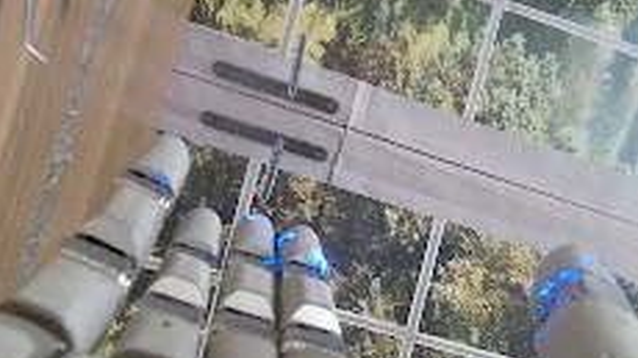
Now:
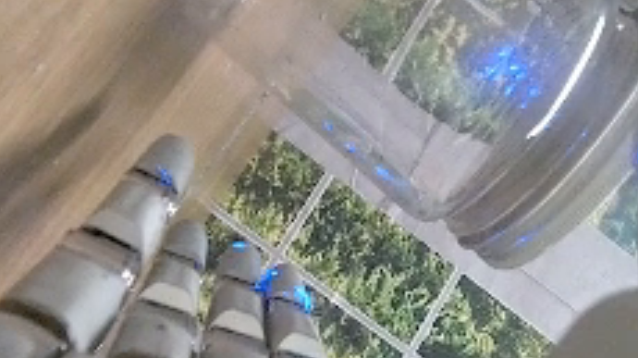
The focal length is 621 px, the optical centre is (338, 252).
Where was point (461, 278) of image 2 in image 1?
out of view
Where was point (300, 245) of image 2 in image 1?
out of view
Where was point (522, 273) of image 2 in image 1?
out of view
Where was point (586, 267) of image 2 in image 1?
out of view
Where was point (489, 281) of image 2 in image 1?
out of view
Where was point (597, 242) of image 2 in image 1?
out of view
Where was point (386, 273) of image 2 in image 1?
out of view
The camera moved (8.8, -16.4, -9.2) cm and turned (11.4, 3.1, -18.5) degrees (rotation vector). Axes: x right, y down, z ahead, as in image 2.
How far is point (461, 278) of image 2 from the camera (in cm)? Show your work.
Match in image 1: out of view, so can't triangulate
Depth ~ 78.1 cm
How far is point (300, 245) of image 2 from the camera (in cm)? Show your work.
Match in image 1: out of view, so can't triangulate
Depth ~ 74.9 cm
